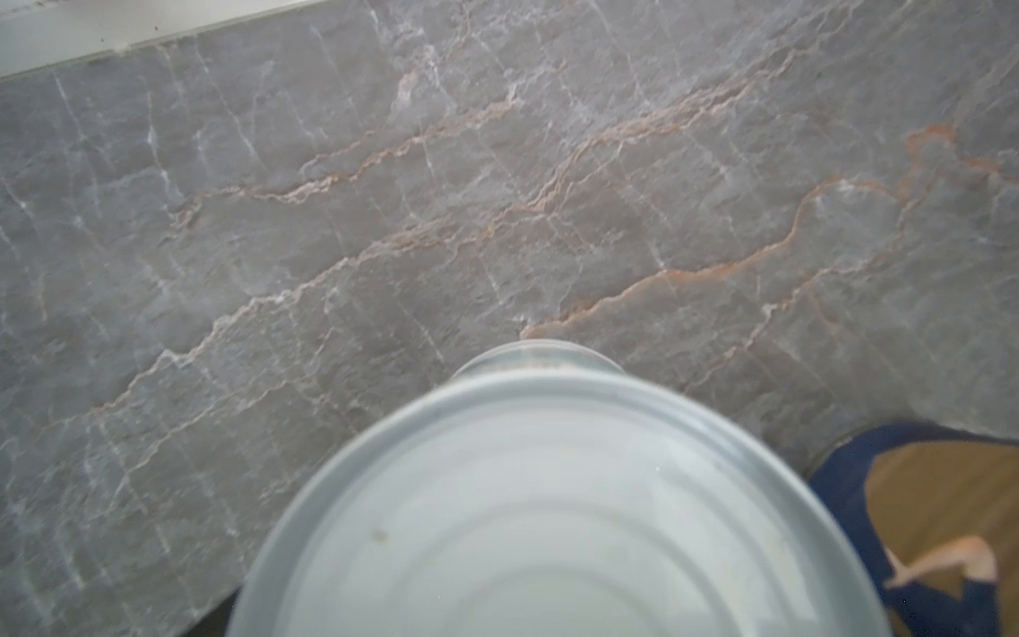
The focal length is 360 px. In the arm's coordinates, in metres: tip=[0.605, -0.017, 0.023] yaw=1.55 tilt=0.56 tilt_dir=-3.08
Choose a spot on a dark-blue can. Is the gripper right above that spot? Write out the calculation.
Dark-blue can: pixel (937, 524)
Spot straight below the gripper: (520, 500)
Error right in the picture ≈ 0.085 m
Error up in the picture ≈ 0.007 m (as if seen from straight overhead; perspective puts the point's pixel below the landing spot)
Picture right, in the arm's axes = (cos(yaw), sin(yaw)) = (cos(1.55), sin(1.55)) = (0.021, 1.000)
Picture up, in the arm's axes = (-sin(yaw), cos(yaw)) = (-1.000, 0.021)
Move = error right × picture right + error up × picture up = 0.085 × (0.021, 1.000) + 0.007 × (-1.000, 0.021) = (-0.005, 0.085) m
Goal = tip + move = (0.605, -0.017) + (-0.005, 0.085) = (0.600, 0.068) m
Distance to move = √((-0.005)² + 0.085²) = 0.085 m
Lined up (within 0.02 m)? 0.085 ≥ 0.02, so no
